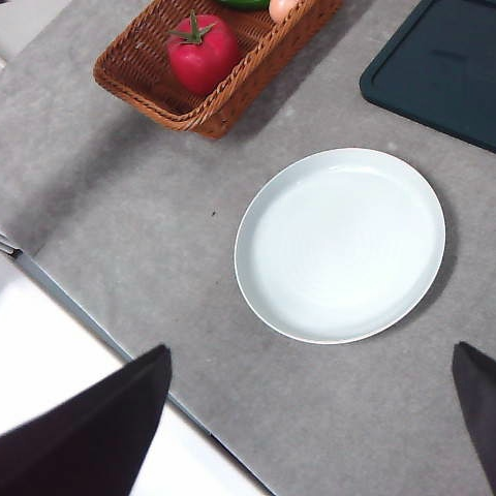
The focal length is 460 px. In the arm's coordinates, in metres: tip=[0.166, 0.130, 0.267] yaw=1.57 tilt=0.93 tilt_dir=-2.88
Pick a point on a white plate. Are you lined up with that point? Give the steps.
White plate: pixel (340, 245)
Going straight down, the gripper lands at: (423, 456)
Error right in the image ~ -0.053 m
Error up in the image ~ 0.170 m
Image right, in the arm's axes = (cos(yaw), sin(yaw)) = (cos(1.57), sin(1.57)) = (0.001, 1.000)
Image up, in the arm's axes = (-sin(yaw), cos(yaw)) = (-1.000, 0.001)
Move = error right * image right + error up * image up = -0.053 * (0.001, 1.000) + 0.170 * (-1.000, 0.001) = (-0.170, -0.053) m
Goal = tip + move = (0.166, 0.130) + (-0.170, -0.053) = (-0.004, 0.077) m
Length of the move = sqrt((-0.170)**2 + (-0.053)**2) = 0.178 m
Lined up (within 0.02 m)? 0.178 >= 0.02, so no
